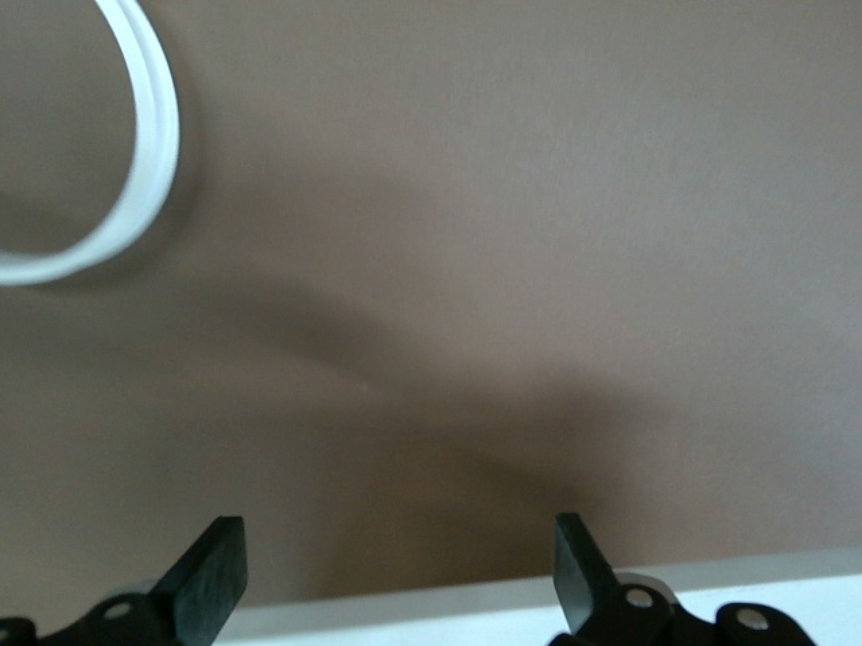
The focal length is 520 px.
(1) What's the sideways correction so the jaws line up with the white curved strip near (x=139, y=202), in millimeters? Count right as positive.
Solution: -124
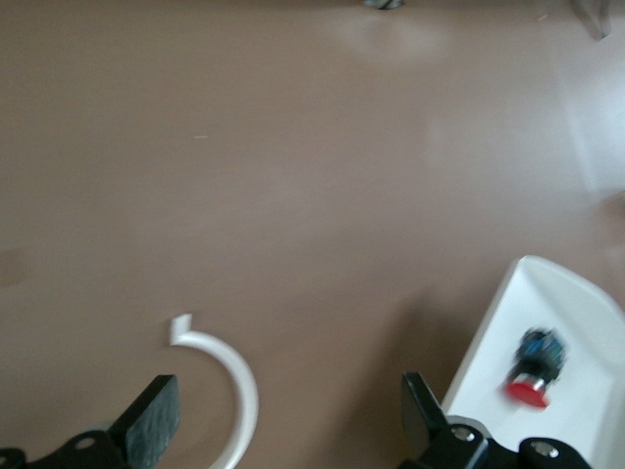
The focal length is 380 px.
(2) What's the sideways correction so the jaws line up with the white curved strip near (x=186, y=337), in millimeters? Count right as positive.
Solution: -120
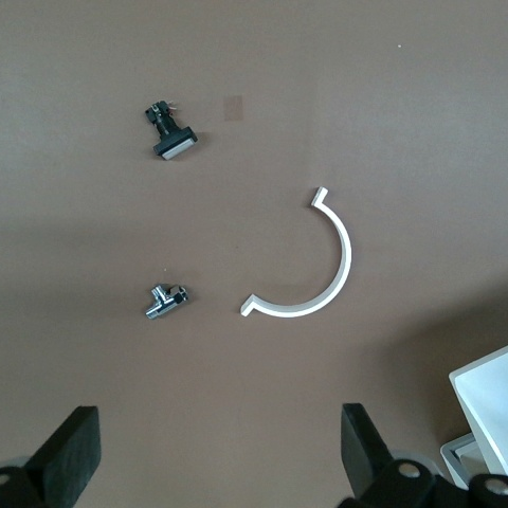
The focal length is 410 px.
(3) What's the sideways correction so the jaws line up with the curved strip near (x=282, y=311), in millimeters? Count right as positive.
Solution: 54
